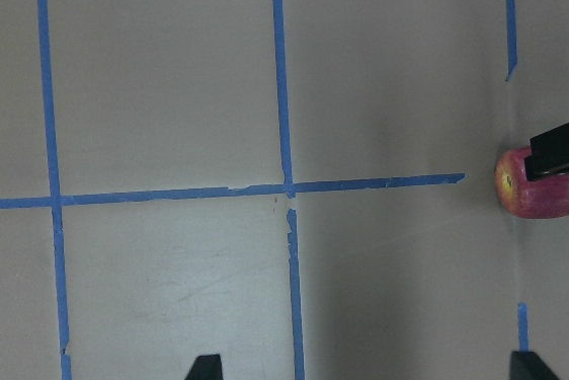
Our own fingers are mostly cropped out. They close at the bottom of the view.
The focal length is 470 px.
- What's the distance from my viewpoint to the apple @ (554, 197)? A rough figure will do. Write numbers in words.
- Four hundred twenty-nine millimetres.
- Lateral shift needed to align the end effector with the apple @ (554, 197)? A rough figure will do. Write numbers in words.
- Right one hundred ninety-three millimetres.
